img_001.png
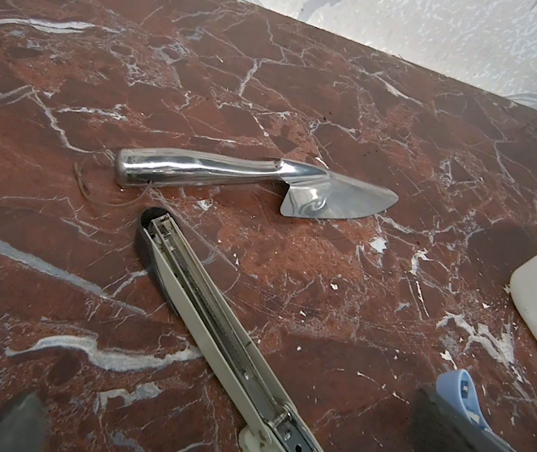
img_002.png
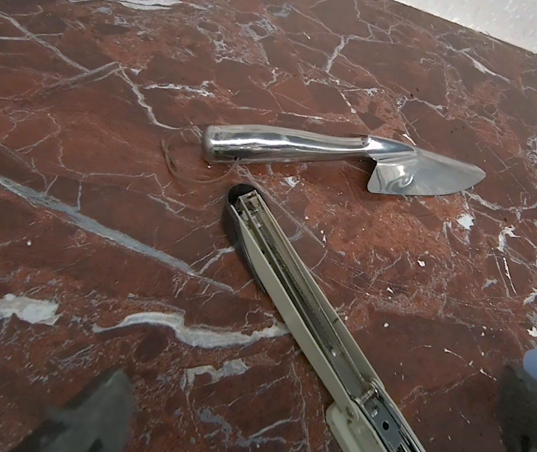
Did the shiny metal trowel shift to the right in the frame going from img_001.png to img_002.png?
Yes

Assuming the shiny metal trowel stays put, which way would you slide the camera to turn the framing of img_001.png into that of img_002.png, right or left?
Left

